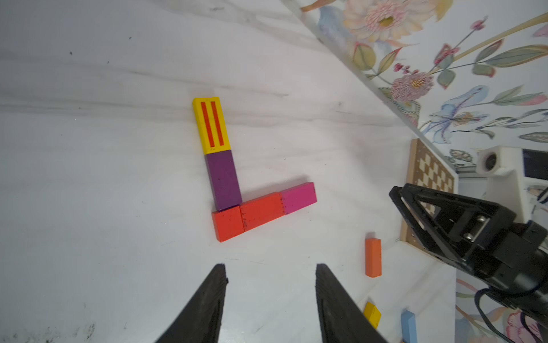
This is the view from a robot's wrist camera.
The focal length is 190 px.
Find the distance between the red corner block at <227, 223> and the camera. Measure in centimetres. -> Around 21.2 centimetres.
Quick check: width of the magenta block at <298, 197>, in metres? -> Looks like 0.031 metres.
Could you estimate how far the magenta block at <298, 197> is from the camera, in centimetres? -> It's roughly 26.6 centimetres from the lens.
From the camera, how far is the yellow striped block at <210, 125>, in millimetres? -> Close to 211 millimetres.
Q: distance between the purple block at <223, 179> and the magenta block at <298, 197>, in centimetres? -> Estimated: 10.9 centimetres.
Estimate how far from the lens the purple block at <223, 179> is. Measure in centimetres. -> Approximately 21.4 centimetres.
